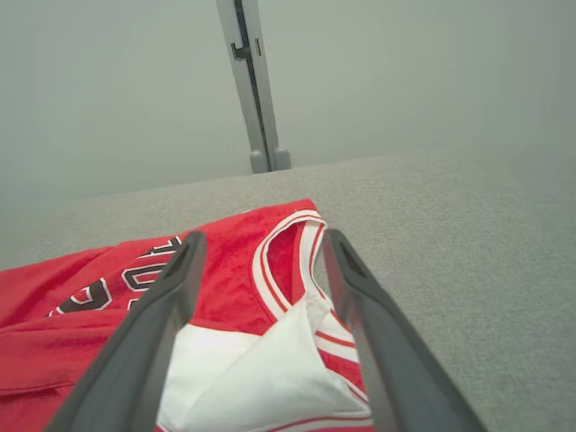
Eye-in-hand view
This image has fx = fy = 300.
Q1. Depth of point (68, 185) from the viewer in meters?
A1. Roughly 0.86 metres.

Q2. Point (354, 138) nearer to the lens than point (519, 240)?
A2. Nope.

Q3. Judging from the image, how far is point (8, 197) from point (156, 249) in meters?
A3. Roughly 1.02 metres.

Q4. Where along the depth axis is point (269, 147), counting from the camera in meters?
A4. Roughly 0.82 metres.

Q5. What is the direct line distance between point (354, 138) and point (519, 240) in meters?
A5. Roughly 0.56 metres.

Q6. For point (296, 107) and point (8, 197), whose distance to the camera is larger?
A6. Point (8, 197).

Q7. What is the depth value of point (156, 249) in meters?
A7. Roughly 0.27 metres.

